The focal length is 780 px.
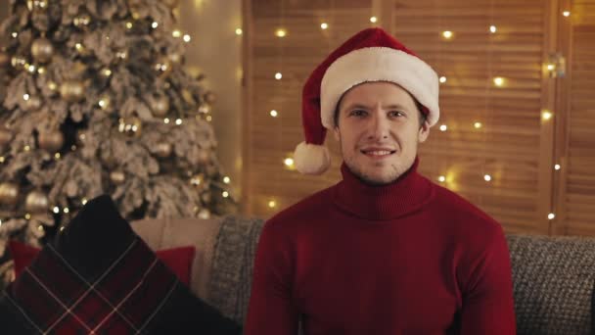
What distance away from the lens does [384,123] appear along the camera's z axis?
163cm

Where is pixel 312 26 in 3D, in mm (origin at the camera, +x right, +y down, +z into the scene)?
(79, -736, 4090)

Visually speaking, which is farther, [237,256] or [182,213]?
[182,213]

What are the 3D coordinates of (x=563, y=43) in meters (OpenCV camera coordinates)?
(1.18, -0.55, 3.47)

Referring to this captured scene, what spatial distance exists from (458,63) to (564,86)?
496 millimetres

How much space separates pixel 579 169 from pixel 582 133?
0.53 feet

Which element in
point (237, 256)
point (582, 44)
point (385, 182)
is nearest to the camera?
point (385, 182)

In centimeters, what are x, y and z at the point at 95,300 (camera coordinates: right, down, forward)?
(-50, 33, 192)

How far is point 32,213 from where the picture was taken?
342 cm

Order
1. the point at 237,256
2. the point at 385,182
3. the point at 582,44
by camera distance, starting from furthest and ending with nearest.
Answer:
the point at 582,44, the point at 237,256, the point at 385,182

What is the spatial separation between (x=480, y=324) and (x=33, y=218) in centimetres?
240

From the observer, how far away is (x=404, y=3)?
382 centimetres

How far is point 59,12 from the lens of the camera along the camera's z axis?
11.5 feet

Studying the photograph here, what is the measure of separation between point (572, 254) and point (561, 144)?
1.80 metres

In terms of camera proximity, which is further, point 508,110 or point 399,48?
point 508,110

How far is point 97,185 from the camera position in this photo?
11.2 ft

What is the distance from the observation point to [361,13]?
3.93 metres

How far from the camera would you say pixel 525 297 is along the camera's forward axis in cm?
180

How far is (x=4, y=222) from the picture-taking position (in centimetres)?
344

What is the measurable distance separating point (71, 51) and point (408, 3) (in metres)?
1.61

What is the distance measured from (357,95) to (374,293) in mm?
421

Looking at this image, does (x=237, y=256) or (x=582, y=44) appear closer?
(x=237, y=256)

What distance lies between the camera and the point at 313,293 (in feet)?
5.50
